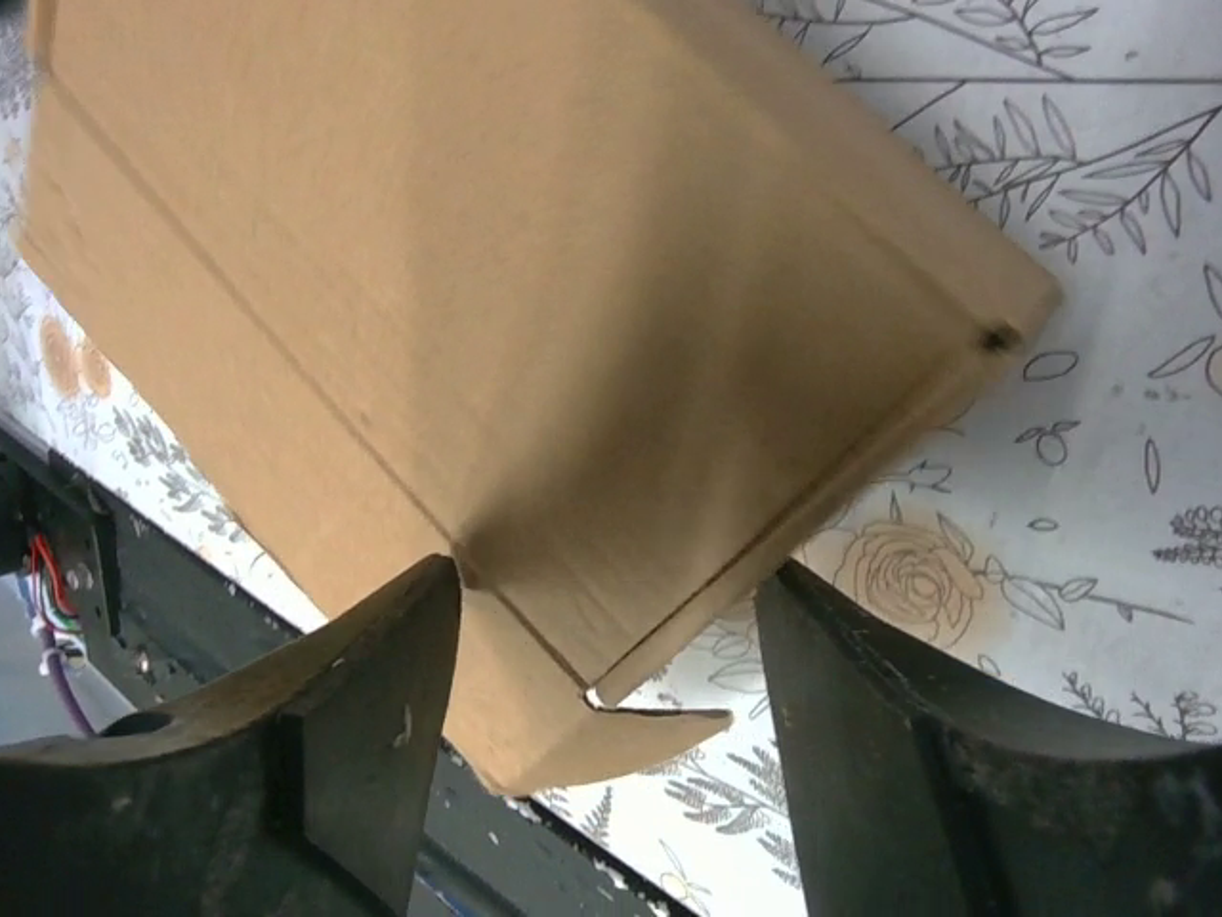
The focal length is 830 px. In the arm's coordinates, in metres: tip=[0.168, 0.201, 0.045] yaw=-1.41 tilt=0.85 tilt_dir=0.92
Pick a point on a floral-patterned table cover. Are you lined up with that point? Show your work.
Floral-patterned table cover: at (1140, 533)
Spot straight below the gripper: (606, 569)
Error right in the picture: about 0.077 m
Error up in the picture: about 0.011 m
Picture right, in the arm's axes = (cos(yaw), sin(yaw)) = (cos(-1.41), sin(-1.41)) = (0.160, -0.987)
Picture up, in the arm's axes = (-sin(yaw), cos(yaw)) = (0.987, 0.160)
Move = error right * picture right + error up * picture up = 0.077 * (0.160, -0.987) + 0.011 * (0.987, 0.160) = (0.023, -0.074) m
New position = tip + move = (0.168, 0.201) + (0.023, -0.074) = (0.191, 0.127) m
Distance to move = sqrt(0.023^2 + (-0.074)^2) = 0.077 m
Lined up (within 0.02 m)? 0.077 >= 0.02, so no
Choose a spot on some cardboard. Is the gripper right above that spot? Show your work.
Cardboard: at (539, 295)
Spot straight below the gripper: (606, 569)
Error right in the picture: about -0.004 m
Error up in the picture: about 0.048 m
Picture right, in the arm's axes = (cos(yaw), sin(yaw)) = (cos(-1.41), sin(-1.41)) = (0.160, -0.987)
Picture up, in the arm's axes = (-sin(yaw), cos(yaw)) = (0.987, 0.160)
Move = error right * picture right + error up * picture up = -0.004 * (0.160, -0.987) + 0.048 * (0.987, 0.160) = (0.047, 0.012) m
New position = tip + move = (0.168, 0.201) + (0.047, 0.012) = (0.215, 0.213) m
Distance to move = sqrt(0.047^2 + 0.012^2) = 0.049 m
Lined up (within 0.02 m)? 0.049 >= 0.02, so no
